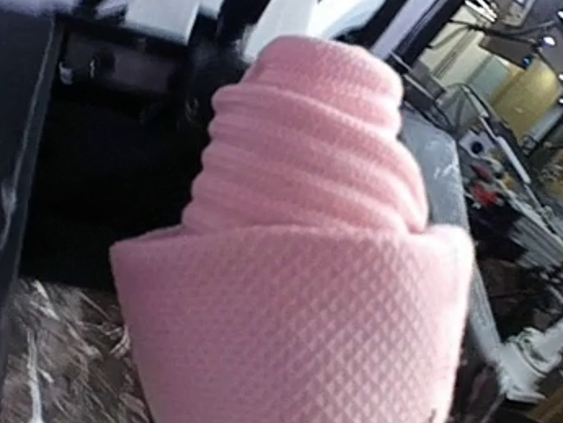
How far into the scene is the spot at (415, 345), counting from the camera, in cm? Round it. ~7 cm
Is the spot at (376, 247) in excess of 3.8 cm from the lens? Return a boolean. true
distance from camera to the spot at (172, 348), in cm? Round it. ~7 cm
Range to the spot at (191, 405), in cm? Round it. ~7 cm
